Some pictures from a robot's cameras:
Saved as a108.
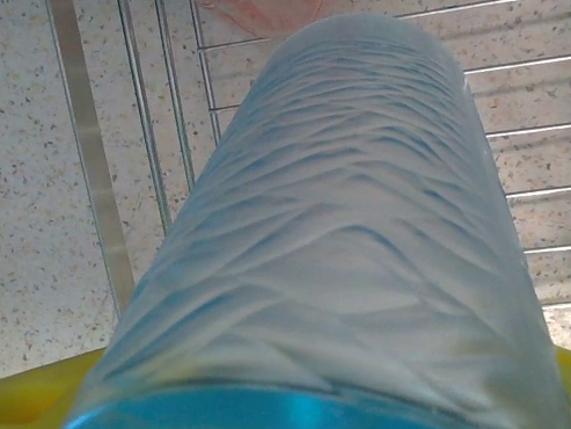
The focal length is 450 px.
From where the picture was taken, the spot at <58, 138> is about 0.261 m away.
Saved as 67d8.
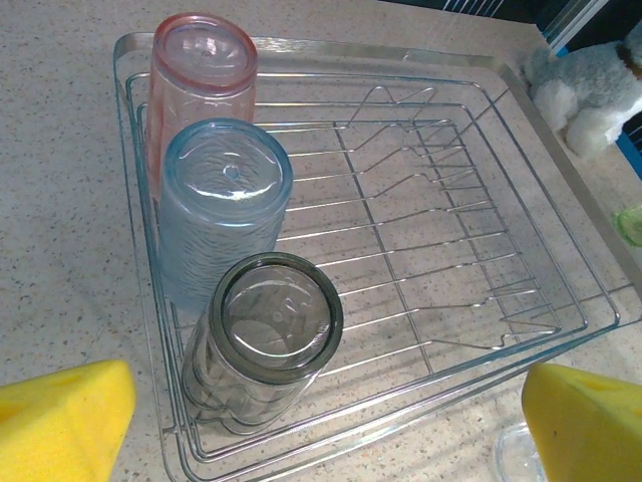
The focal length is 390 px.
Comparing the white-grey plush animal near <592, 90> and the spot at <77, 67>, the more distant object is the white-grey plush animal near <592, 90>.
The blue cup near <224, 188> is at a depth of 0.193 m.
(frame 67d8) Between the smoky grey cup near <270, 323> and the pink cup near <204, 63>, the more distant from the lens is the pink cup.
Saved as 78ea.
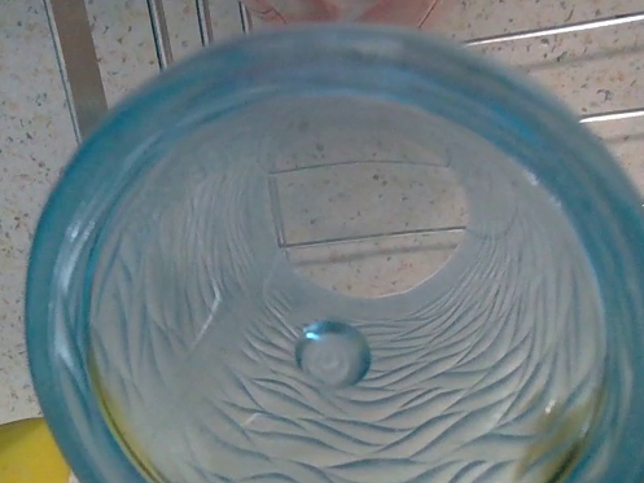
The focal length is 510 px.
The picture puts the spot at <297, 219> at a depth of 0.212 m.
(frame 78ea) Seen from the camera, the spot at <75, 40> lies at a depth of 0.205 m.
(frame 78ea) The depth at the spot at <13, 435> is 0.079 m.
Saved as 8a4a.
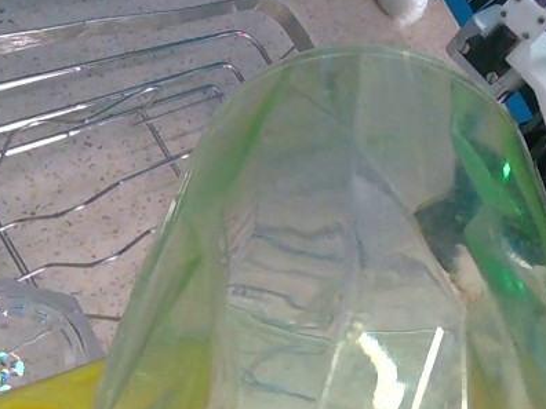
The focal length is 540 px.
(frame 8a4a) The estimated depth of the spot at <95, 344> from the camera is 0.218 m.
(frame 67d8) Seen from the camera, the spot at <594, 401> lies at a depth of 0.070 m.
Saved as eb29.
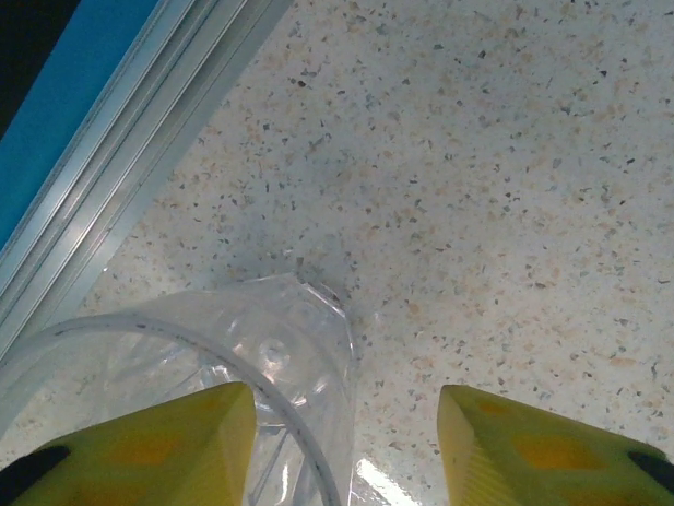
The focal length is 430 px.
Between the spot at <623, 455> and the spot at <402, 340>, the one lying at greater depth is the spot at <402, 340>.
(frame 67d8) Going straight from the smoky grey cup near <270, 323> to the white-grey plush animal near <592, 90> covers 0.605 m.
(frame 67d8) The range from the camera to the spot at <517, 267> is 0.457 m.
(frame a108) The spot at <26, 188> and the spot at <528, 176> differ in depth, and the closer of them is the spot at <528, 176>.
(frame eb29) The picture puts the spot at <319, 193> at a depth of 0.160 m.
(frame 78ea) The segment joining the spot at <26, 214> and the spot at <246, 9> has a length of 0.135 m.
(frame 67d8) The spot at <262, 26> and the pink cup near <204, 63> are 0.335 m apart.
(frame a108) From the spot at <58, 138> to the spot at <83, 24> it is 0.064 m.
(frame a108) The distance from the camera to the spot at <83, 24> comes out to 0.246 m.
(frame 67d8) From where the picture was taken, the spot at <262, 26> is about 0.507 m away.
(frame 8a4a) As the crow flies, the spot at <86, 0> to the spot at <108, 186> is 0.147 m.
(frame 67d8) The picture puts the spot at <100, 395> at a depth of 0.081 m.
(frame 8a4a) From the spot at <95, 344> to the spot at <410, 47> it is 0.484 m.
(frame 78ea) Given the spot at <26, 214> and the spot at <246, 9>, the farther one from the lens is the spot at <26, 214>.
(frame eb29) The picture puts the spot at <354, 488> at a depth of 0.173 m.
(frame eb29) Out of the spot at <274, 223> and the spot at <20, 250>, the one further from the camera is the spot at <20, 250>.
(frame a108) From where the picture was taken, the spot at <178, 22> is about 0.239 m away.
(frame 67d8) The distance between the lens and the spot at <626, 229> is 0.544 m.
